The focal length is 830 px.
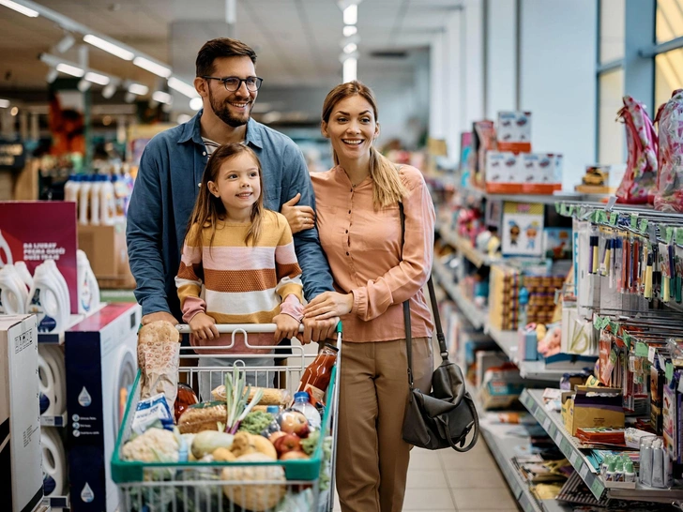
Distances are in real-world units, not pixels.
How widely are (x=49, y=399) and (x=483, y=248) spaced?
3.23 meters

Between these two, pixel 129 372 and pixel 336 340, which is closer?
pixel 336 340

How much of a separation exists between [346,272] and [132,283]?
102 inches

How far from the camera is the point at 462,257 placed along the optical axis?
7051 mm

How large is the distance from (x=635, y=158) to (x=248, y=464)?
8.13ft

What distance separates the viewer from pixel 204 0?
10836mm

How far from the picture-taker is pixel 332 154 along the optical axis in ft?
10.6

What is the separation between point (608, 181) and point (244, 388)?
292 cm

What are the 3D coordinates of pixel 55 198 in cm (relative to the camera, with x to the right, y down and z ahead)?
(-191, -39, 555)

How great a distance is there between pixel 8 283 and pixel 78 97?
15449 millimetres

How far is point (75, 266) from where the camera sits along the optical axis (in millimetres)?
4027

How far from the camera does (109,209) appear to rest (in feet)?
17.7

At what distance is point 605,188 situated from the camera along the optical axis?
447 centimetres

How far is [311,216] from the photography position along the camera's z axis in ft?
9.65

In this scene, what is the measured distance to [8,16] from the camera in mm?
11438

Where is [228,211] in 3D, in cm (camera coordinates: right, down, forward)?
(-36, -14, 265)

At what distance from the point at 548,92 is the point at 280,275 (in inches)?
186

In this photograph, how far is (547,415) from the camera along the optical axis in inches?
146

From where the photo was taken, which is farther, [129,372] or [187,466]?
[129,372]

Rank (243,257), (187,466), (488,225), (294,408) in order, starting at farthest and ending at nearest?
(488,225) > (243,257) > (294,408) > (187,466)

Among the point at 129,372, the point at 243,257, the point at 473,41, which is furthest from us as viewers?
the point at 473,41

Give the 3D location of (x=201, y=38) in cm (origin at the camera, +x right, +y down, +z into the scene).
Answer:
(-205, -317, 1209)
